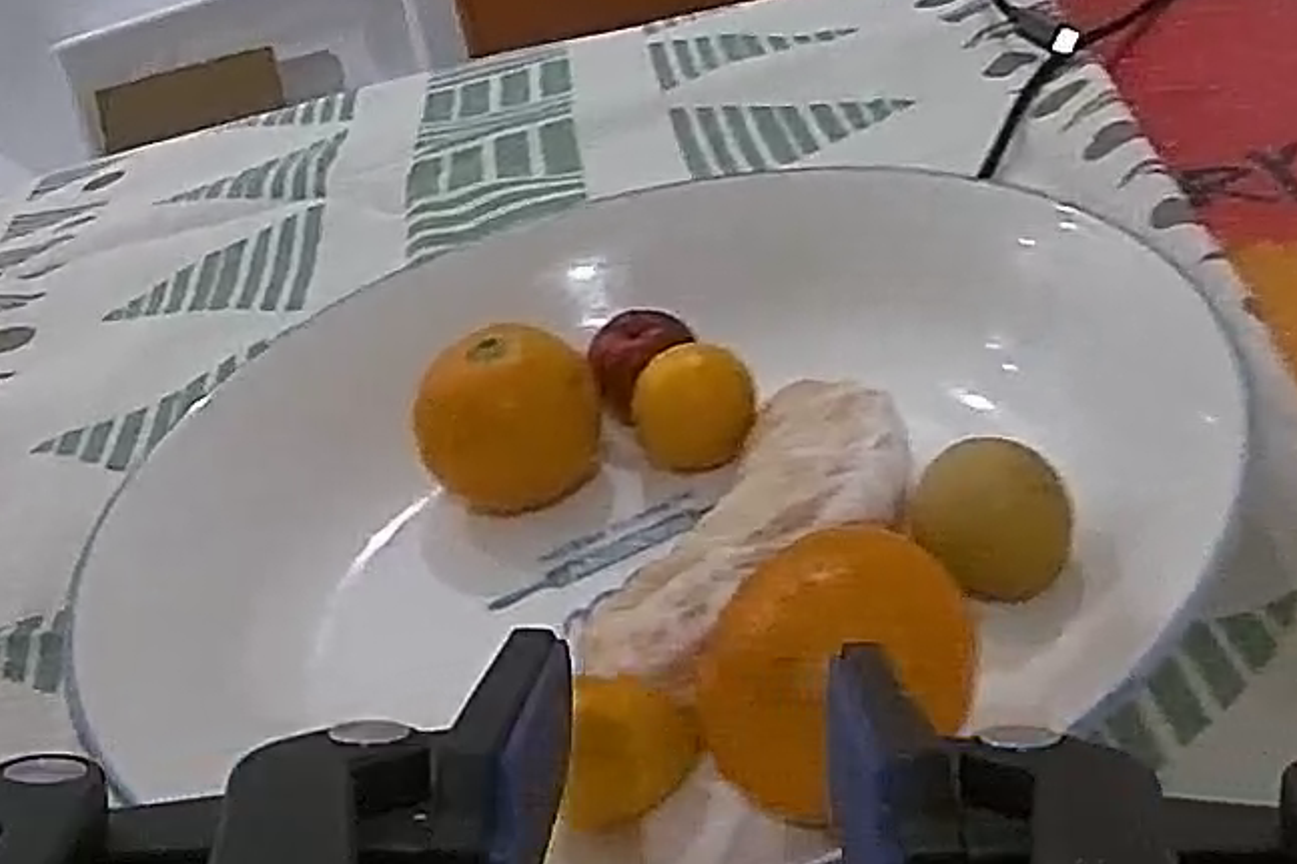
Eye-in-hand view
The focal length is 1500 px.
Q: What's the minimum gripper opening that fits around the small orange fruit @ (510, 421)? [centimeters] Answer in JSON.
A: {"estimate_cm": 3.8}
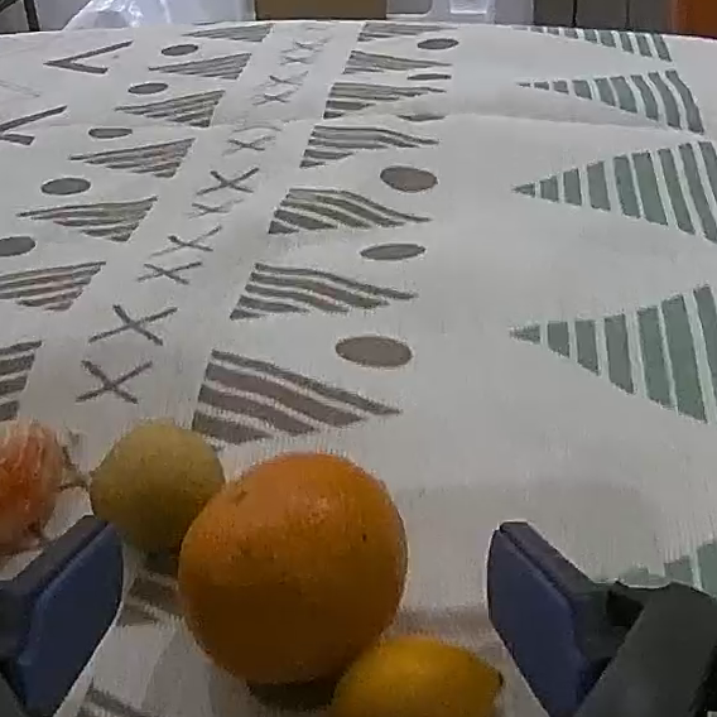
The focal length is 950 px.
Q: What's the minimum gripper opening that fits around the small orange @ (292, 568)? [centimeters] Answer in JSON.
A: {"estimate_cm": 4.2}
